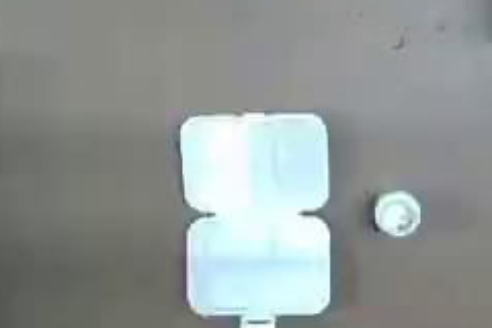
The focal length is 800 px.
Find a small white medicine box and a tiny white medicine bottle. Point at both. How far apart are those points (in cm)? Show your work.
Small white medicine box: pixel (253, 216), depth ≈ 61.0 cm
Tiny white medicine bottle: pixel (396, 216), depth ≈ 57.5 cm
Gap in the image plane ≈ 10.7 cm
Depth gap = 61.0 - 57.5 = 3.5 cm
Distance = √(gap in the image plane² + depth gap²) = √(10.7² + 3.5²) = 11.3 cm
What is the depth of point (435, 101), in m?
0.610
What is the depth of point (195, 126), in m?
0.593
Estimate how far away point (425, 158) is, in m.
0.617
